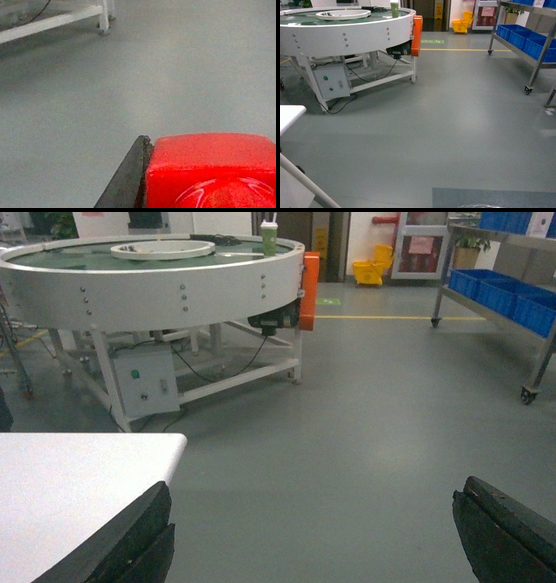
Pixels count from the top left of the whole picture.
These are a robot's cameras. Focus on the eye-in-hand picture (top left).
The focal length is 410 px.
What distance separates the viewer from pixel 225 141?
3.61 inches

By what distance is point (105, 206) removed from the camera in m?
0.074

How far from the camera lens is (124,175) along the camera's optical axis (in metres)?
0.079

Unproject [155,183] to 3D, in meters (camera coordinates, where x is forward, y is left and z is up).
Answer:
(0.081, -0.004, -0.015)

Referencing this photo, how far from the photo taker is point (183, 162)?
0.269 feet

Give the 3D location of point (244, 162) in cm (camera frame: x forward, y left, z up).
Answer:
(8.0, -2.1, -1.1)

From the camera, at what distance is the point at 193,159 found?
8.3 centimetres

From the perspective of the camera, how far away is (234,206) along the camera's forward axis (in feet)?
0.223

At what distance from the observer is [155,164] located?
8.3cm

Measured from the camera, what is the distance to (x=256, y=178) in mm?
78

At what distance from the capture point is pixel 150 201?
80 mm

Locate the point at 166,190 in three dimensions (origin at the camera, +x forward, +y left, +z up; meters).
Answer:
(0.081, -0.006, -0.016)
